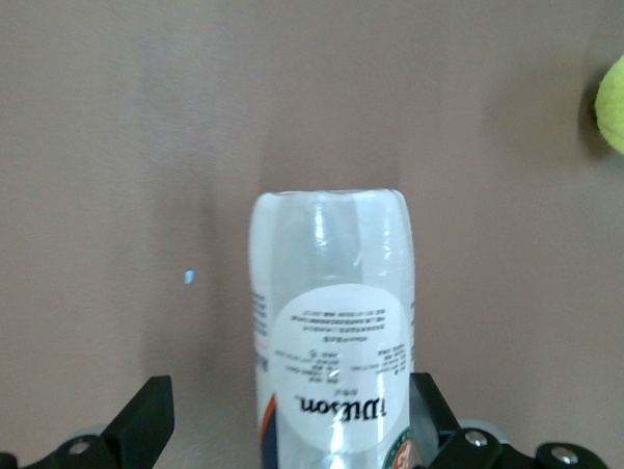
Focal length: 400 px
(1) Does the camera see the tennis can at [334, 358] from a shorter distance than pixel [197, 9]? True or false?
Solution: True.
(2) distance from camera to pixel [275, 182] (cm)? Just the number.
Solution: 21.6
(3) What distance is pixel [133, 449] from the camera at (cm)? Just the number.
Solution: 11.8
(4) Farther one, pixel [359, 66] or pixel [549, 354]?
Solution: pixel [549, 354]
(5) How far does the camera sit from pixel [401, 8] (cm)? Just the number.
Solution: 21.6
